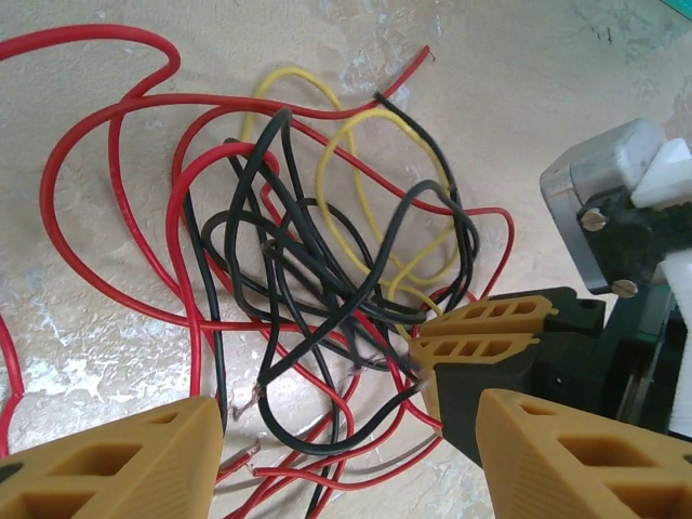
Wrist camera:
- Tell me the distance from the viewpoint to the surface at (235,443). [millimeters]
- around 179 millimeters
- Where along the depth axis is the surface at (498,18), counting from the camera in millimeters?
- around 240 millimeters
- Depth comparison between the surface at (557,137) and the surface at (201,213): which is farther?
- the surface at (557,137)
